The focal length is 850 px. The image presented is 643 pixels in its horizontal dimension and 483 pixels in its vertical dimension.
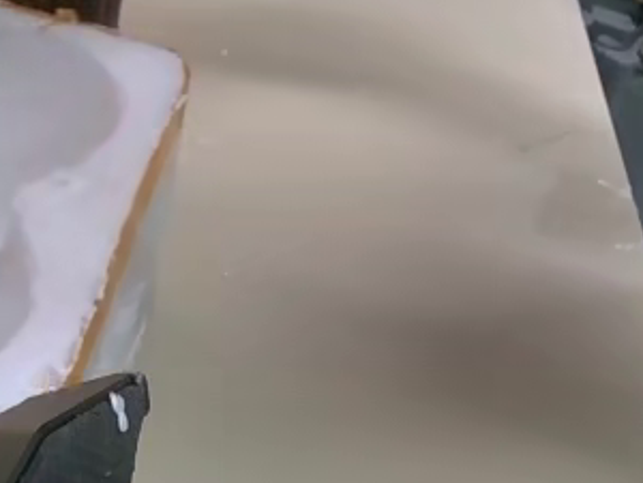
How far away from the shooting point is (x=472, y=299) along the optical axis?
35.9 cm

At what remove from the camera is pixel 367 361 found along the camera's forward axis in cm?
31.8

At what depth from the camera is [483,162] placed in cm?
44.4

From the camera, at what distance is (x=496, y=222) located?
0.41 m

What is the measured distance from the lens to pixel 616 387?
33.5 centimetres

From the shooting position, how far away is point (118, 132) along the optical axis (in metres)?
0.24

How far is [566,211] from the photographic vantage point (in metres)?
0.43

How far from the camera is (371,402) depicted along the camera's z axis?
302 mm

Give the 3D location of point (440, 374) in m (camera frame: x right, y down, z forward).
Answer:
(0.046, 0.051, 0.321)

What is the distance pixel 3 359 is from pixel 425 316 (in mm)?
202

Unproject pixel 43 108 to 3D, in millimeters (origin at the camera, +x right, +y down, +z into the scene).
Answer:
(-79, -37, 251)

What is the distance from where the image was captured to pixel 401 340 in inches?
12.98

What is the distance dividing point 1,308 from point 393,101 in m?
0.31

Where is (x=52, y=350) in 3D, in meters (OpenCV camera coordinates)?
(-0.055, 0.023, 0.176)

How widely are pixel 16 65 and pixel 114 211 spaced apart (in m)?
0.07
